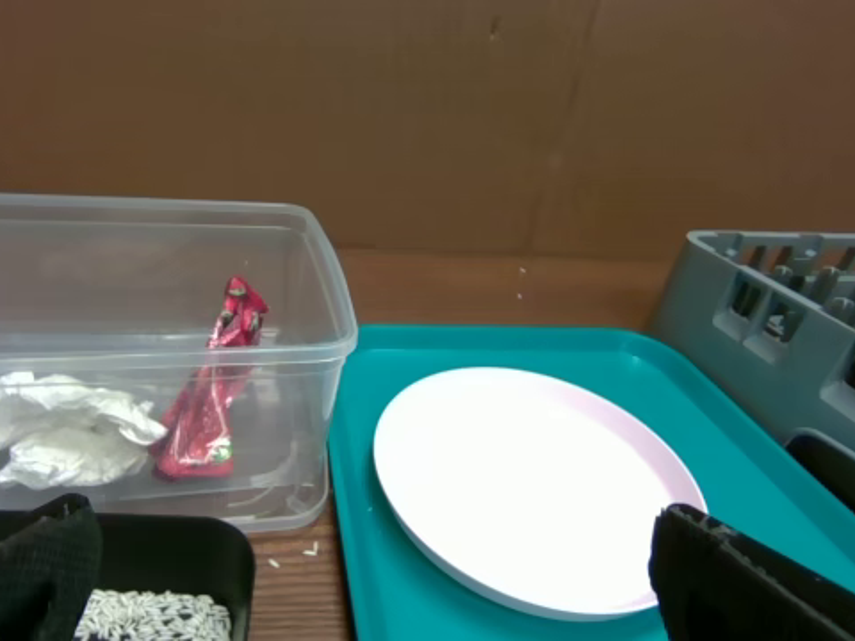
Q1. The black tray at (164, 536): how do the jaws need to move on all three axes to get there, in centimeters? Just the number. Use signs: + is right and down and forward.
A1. [-9, 12, 11]

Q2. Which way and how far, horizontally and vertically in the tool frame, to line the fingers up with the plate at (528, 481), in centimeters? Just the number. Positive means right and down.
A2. [9, 16]

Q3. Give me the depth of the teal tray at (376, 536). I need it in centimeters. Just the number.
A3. 30

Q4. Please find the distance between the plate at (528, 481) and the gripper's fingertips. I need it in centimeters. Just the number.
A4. 26

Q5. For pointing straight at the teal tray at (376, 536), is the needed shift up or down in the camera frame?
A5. down

